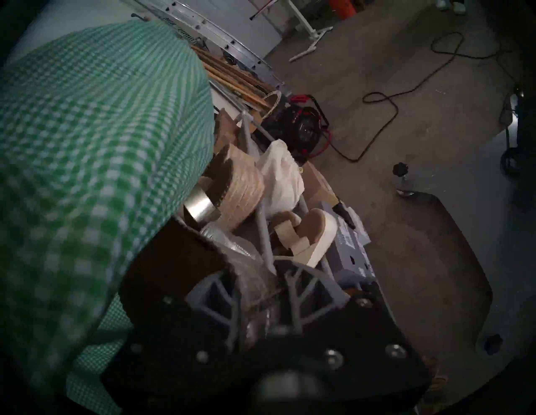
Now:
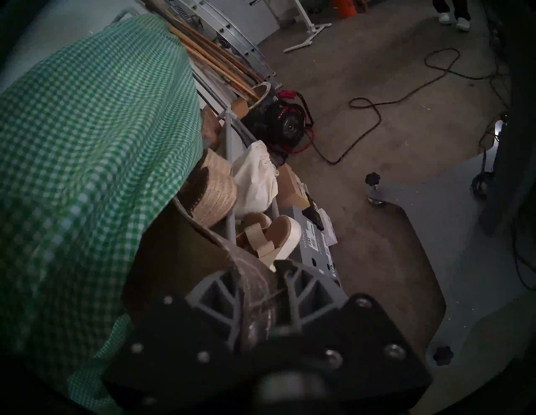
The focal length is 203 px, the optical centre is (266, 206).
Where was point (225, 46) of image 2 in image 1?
[232, 63]
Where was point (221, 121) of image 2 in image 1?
[239, 123]
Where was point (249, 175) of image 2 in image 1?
[273, 173]
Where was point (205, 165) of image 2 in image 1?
[228, 157]
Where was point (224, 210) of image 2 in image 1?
[252, 203]
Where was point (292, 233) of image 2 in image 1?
[327, 226]
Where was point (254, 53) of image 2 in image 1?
[261, 65]
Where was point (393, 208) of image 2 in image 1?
[426, 198]
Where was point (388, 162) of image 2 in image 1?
[413, 152]
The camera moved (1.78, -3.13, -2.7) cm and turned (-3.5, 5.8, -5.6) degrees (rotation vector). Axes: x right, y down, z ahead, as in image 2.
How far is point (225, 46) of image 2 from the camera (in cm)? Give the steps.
Same point in image 1: (232, 63)
Lens distortion: too large to triangulate
Depth ≈ 213.9 cm
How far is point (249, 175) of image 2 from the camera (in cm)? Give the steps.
Same point in image 1: (273, 173)
Lens distortion: small
With the camera's turn undone = (273, 173) rotated by (3.5, -5.8, 5.6) degrees = (256, 160)
Shift in y = 160 - 175 = -15 px
Pixels from centre = 160 - 206 = -46 px
Depth = (focal length × move down - pixels from centre × move ahead) / shift = (203 × (-3.13) - (-46) × (-2.7)) / (-15) = (-635.39 - 124.2) / (-15) = -759.59 / (-15) = 50.6 cm
